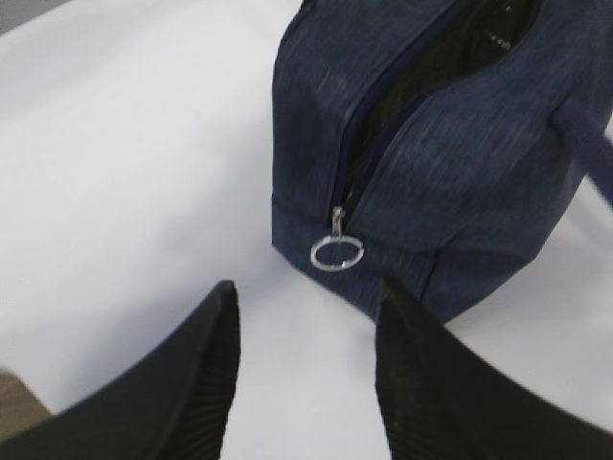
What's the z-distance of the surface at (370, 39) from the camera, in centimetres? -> 21.3
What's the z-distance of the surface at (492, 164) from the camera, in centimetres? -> 18.8
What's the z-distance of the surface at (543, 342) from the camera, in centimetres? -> 29.0
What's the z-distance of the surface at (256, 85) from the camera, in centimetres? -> 51.0
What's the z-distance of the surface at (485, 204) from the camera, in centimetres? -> 20.1
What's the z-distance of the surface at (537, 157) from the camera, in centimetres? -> 19.3
